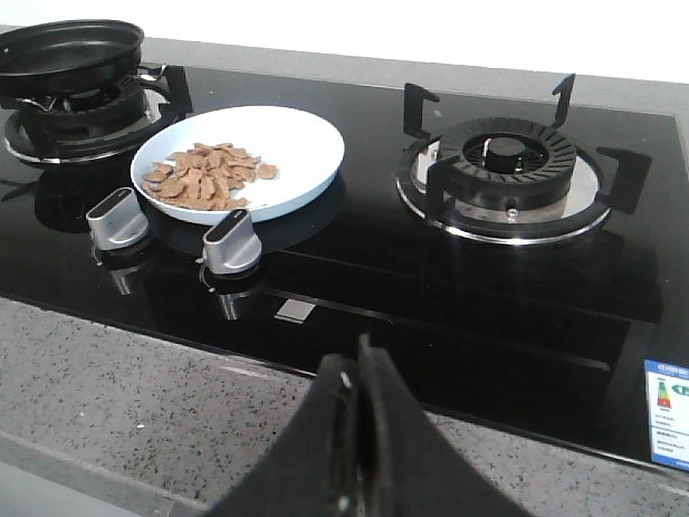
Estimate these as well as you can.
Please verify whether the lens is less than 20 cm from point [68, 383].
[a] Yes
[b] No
b
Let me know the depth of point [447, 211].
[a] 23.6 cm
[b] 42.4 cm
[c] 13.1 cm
b
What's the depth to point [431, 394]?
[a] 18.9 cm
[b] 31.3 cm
b
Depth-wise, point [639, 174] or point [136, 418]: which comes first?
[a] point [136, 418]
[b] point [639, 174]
a
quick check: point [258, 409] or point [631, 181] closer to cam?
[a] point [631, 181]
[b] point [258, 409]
b
